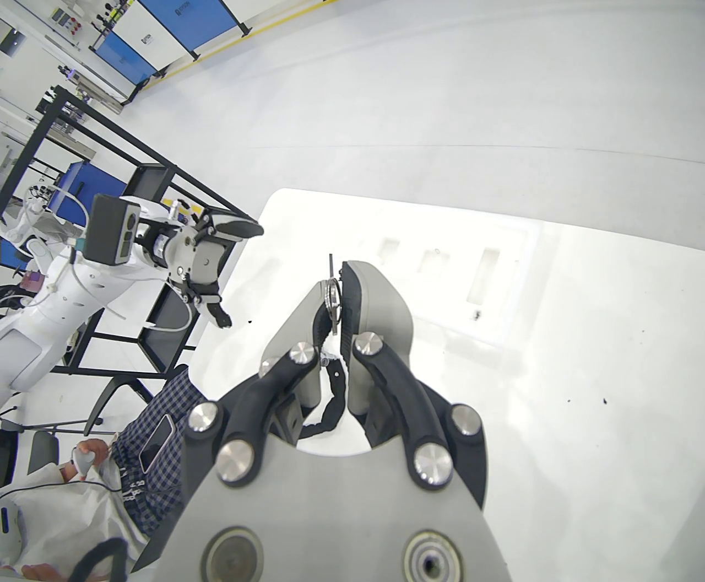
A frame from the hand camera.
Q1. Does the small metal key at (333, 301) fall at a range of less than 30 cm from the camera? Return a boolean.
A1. true

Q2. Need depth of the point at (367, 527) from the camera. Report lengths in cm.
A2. 4.8 cm

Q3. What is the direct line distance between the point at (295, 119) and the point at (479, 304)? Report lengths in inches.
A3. 80.8 in

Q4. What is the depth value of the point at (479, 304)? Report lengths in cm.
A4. 40.5 cm

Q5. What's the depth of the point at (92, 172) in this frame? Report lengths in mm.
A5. 1608 mm

